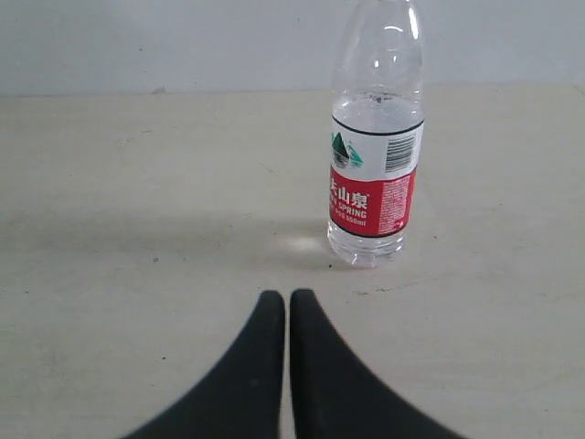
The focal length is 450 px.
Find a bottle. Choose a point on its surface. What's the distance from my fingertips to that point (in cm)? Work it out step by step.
Where the fingertips would meet: pixel (289, 320), depth ≈ 12.0 cm
Bottle: pixel (378, 118), depth ≈ 29.8 cm
Ahead = object depth − fingertip depth = 29.8 − 12.0 = 17.8 cm
Right of the fingertips ≈ 5.9 cm
Down from the fingertips ≈ -8.6 cm
Distance = √(ahead² + right² + down²) = √(17.8² + 5.9² + (-8.6)²) = 20.6 cm
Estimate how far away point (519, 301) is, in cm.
33.2
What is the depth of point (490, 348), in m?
0.30
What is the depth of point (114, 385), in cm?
29.1
